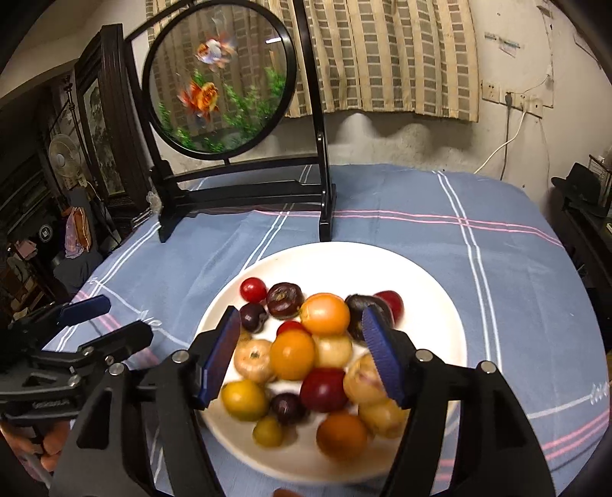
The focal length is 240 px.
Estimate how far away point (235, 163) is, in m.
0.386
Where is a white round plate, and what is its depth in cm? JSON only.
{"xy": [432, 291], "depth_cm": 21.2}
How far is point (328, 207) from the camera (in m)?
0.360
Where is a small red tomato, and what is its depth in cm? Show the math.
Pixel: (253, 289)
Opposite edges: (252, 303), (254, 277)
Apparent span = √((254 − 252)² + (303 − 277)²) = 26 px
True span ≈ 2.8 cm
Distance from the camera = focal length × true span / apparent span = 240 × 2.8 / 26 = 25.8 cm
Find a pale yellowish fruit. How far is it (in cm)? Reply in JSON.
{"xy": [253, 360], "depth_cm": 18.2}
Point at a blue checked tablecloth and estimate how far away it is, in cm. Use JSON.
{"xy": [383, 207], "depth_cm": 37.3}
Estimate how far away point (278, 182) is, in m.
0.391
